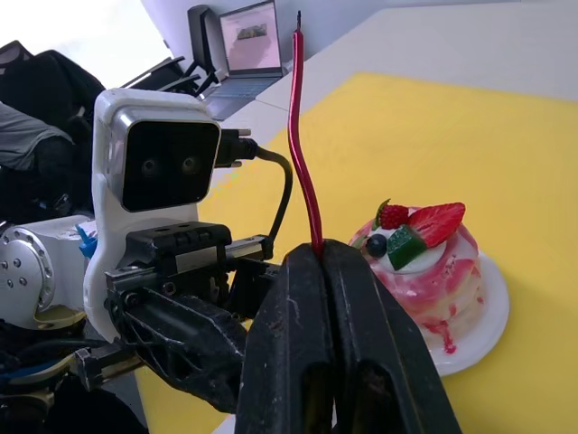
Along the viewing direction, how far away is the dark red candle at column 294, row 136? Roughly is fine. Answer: The distance between the lens and the dark red candle at column 294, row 136 is 5 inches.
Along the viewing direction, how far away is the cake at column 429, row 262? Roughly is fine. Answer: The distance between the lens and the cake at column 429, row 262 is 8 inches.
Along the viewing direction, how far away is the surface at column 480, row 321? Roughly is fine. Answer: The distance between the lens and the surface at column 480, row 321 is 9 inches.
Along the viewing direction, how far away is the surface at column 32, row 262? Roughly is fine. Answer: The distance between the lens and the surface at column 32, row 262 is 8 inches.
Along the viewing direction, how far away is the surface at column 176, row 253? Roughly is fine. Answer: The distance between the lens and the surface at column 176, row 253 is 5 inches.
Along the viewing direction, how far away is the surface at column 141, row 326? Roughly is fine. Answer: The distance between the lens and the surface at column 141, row 326 is 5 inches.
